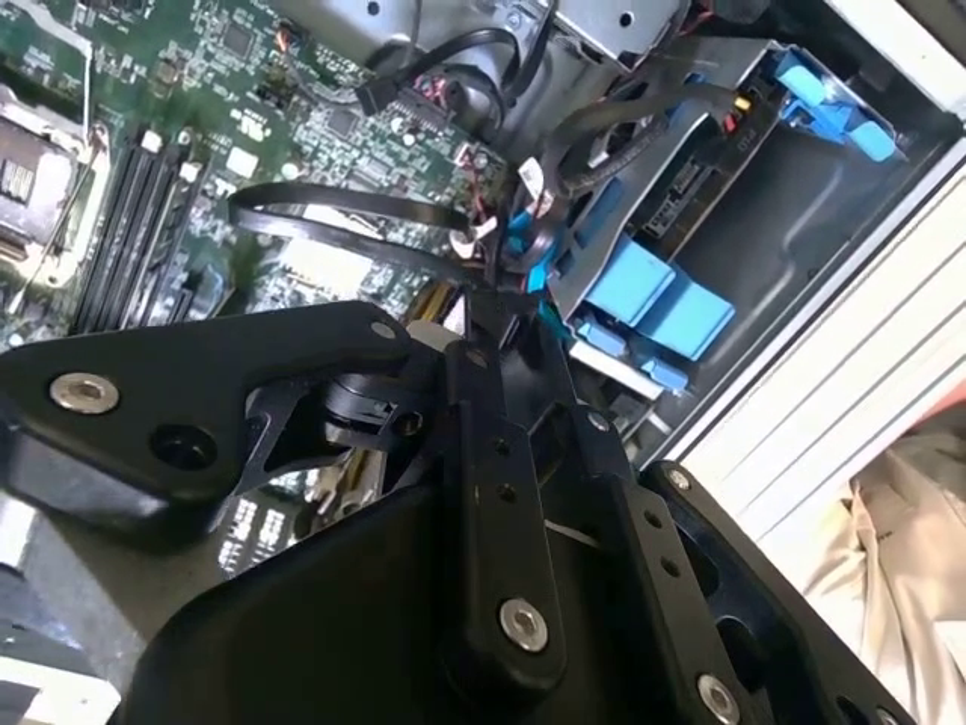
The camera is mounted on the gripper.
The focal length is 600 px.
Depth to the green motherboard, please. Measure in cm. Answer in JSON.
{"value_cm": 29.8}
